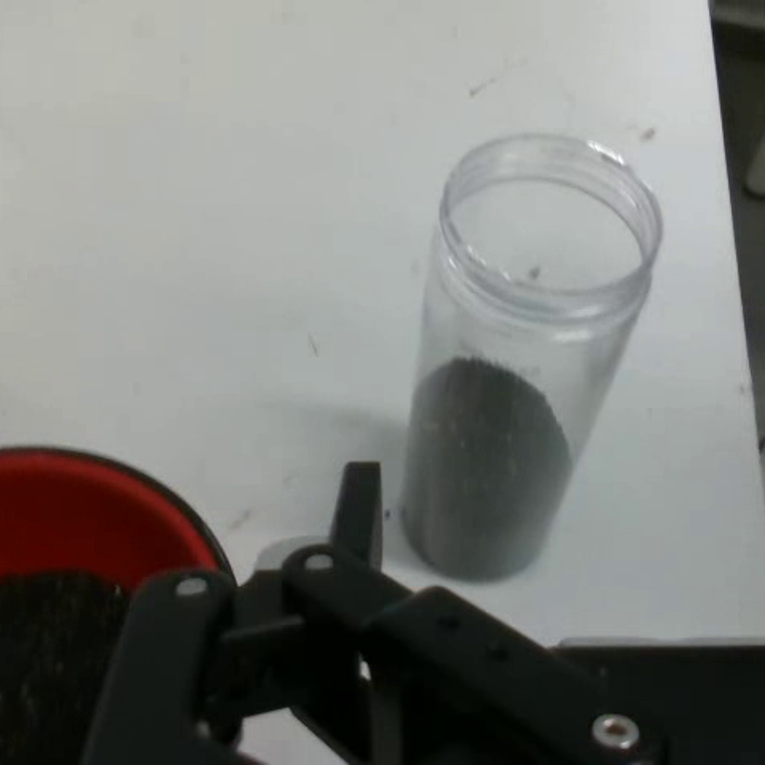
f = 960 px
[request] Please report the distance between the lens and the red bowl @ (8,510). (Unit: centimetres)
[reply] 34.4 centimetres
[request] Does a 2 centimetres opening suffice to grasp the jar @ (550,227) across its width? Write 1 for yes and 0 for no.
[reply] 0
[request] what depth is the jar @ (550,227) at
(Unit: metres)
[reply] 0.295 metres
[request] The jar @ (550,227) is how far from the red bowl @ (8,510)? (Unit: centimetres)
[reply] 21.4 centimetres
